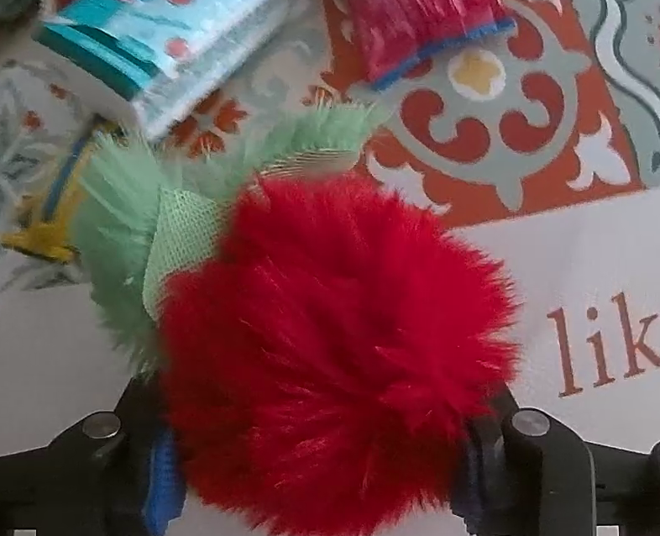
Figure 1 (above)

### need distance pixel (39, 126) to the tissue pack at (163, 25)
As the crow flies, pixel (39, 126) to the tissue pack at (163, 25) is 8.1 centimetres.

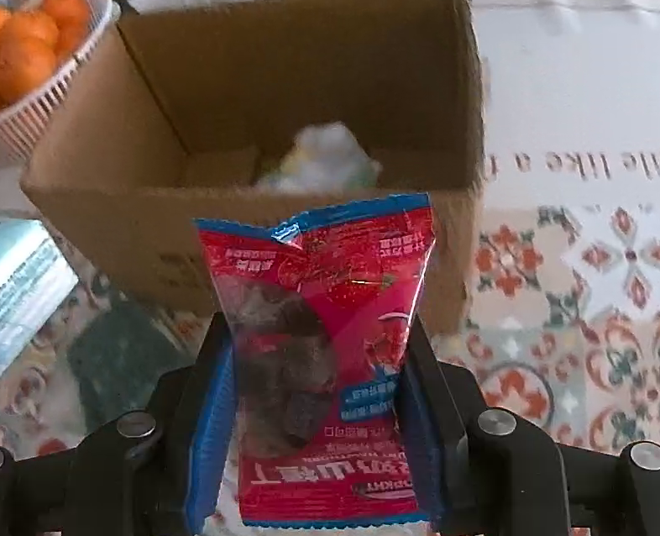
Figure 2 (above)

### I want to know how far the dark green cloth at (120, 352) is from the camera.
From where the picture was taken, the dark green cloth at (120, 352) is about 31.5 centimetres away.

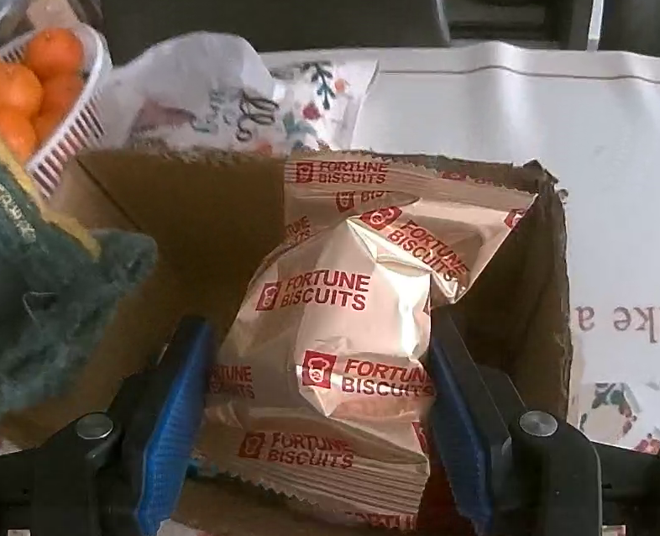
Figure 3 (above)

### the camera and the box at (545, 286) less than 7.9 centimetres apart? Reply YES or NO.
NO

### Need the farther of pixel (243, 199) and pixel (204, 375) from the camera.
As for pixel (243, 199) and pixel (204, 375), the farther away is pixel (243, 199).

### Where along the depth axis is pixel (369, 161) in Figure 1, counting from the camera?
The estimated depth of pixel (369, 161) in Figure 1 from the camera is 15.7 centimetres.

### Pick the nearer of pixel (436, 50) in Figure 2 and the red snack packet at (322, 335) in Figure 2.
When pixel (436, 50) in Figure 2 and the red snack packet at (322, 335) in Figure 2 are compared by distance to the camera, the closer is the red snack packet at (322, 335) in Figure 2.

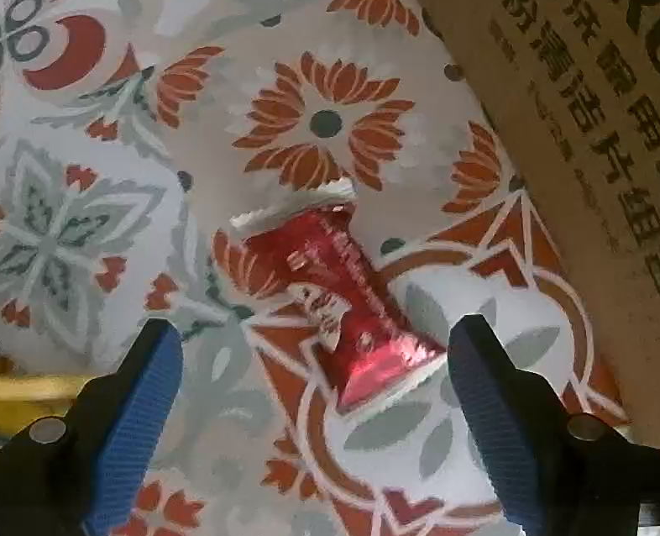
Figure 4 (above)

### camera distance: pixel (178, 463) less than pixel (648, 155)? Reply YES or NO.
NO

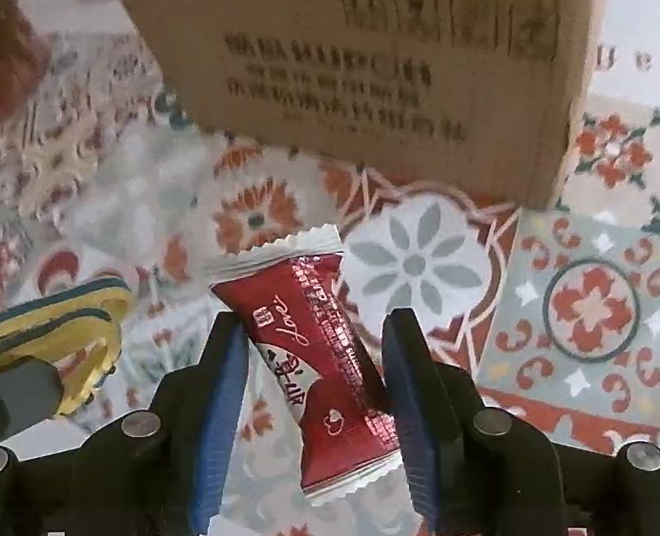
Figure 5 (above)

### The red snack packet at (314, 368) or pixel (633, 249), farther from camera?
Depth comparison of the red snack packet at (314, 368) and pixel (633, 249): the farther is pixel (633, 249).

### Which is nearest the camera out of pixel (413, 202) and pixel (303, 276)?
Of pixel (303, 276) and pixel (413, 202), the one nearer the lens is pixel (303, 276).

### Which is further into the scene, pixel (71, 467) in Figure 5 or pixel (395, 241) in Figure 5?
Given pixel (71, 467) in Figure 5 and pixel (395, 241) in Figure 5, the farther one from the lens is pixel (395, 241) in Figure 5.

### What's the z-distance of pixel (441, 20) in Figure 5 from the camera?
From where the picture was taken, pixel (441, 20) in Figure 5 is about 16.8 centimetres away.

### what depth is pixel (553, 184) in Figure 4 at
The z-distance from the camera to pixel (553, 184) in Figure 4 is 14.2 centimetres.

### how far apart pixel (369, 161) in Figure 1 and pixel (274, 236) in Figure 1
Between pixel (369, 161) in Figure 1 and pixel (274, 236) in Figure 1, the distance is 7.5 centimetres.

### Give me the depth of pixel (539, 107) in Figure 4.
Seen from the camera, pixel (539, 107) in Figure 4 lies at a depth of 13.1 centimetres.

